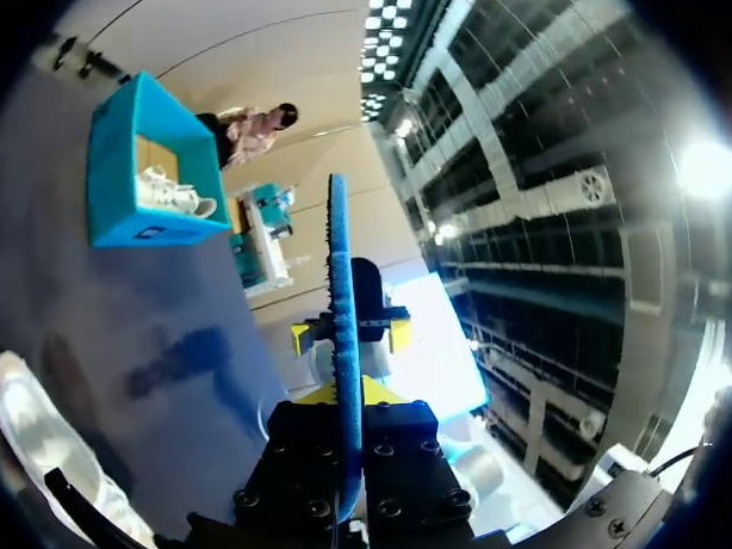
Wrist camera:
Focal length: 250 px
Question: Of the spot at column 364, row 319 and the spot at column 367, row 168, which sits deeper in the scene?
Answer: The spot at column 367, row 168

Question: How far apart, point to point, are the spot at column 233, row 294 and the spot at column 260, row 429? [metres]
Answer: Approx. 0.46 m

Question: Is the spot at column 243, row 248 less than 1 m from the camera?
Answer: No

Question: Say whether the spot at column 233, row 294 sits closer to the lens than the spot at column 461, row 110 does.
Answer: Yes

